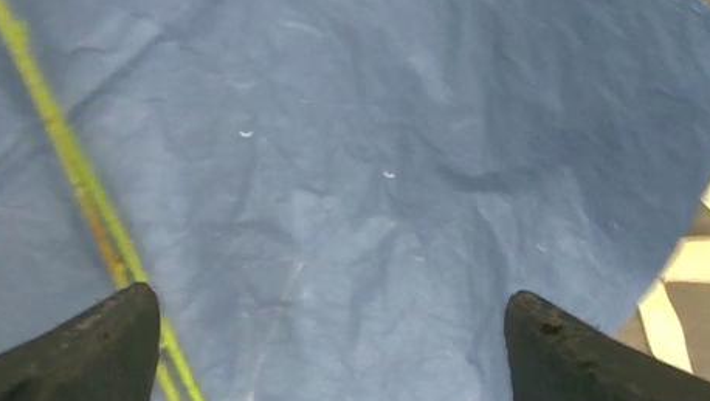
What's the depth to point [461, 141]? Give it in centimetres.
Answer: 33.9 centimetres.
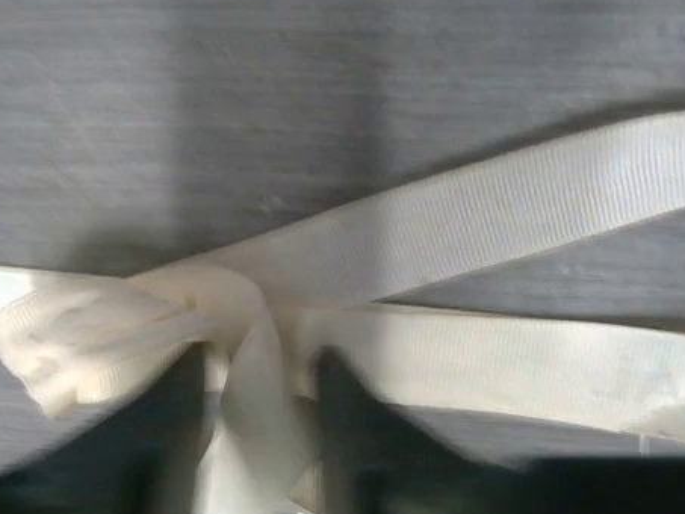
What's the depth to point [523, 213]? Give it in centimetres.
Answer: 13.5 centimetres.
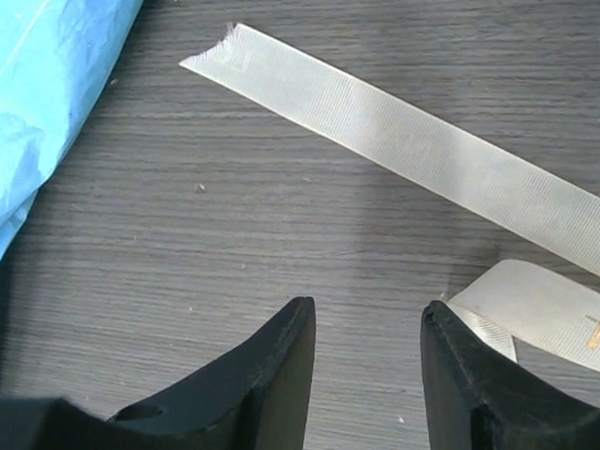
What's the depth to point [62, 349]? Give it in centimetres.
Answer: 27.0 centimetres.
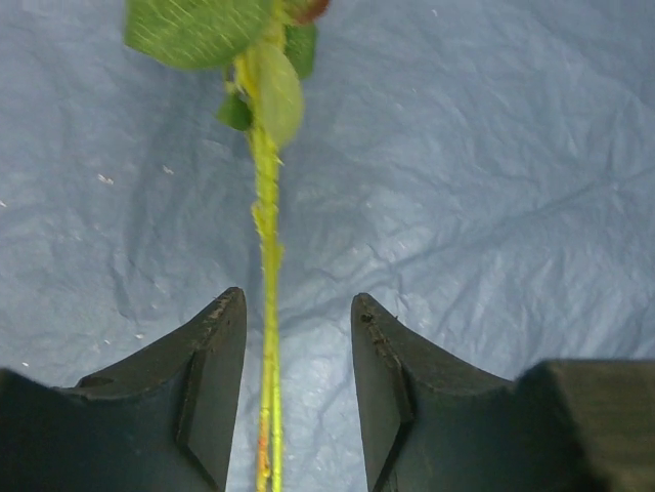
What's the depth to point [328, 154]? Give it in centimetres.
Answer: 19.8 centimetres.
